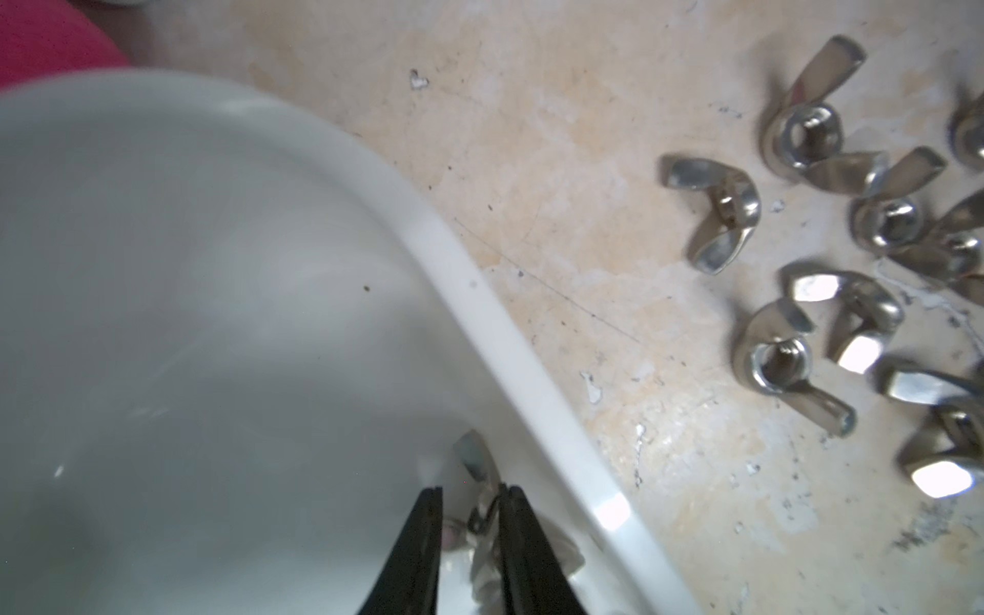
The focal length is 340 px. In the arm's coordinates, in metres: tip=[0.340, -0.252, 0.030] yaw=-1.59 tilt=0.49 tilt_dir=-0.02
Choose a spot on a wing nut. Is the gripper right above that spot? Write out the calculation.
Wing nut: at (472, 459)
Spot straight below the gripper: (479, 487)
Error right in the image: about -0.002 m
Error up in the image: about 0.008 m
Image right, in the arm's axes = (cos(yaw), sin(yaw)) = (cos(-1.59), sin(-1.59)) = (-0.019, -1.000)
Image up, in the arm's axes = (-sin(yaw), cos(yaw)) = (1.000, -0.019)
Move = error right * image right + error up * image up = -0.002 * (-0.019, -1.000) + 0.008 * (1.000, -0.019) = (0.008, 0.002) m
Goal = tip + move = (0.340, -0.252) + (0.008, 0.002) = (0.348, -0.250) m
Distance to move = sqrt(0.008^2 + 0.002^2) = 0.008 m
Lined up (within 0.02 m)? 0.008 < 0.02, so yes
